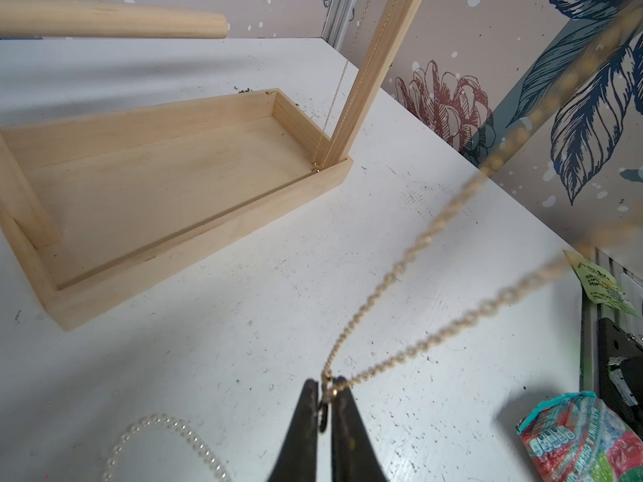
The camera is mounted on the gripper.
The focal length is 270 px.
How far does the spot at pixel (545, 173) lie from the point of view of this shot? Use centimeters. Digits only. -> 53.3
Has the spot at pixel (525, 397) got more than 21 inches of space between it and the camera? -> No
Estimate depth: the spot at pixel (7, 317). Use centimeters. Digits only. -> 17.5
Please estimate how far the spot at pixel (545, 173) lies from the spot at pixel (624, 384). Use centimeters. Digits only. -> 36.9
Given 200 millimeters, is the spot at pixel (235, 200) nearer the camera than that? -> No
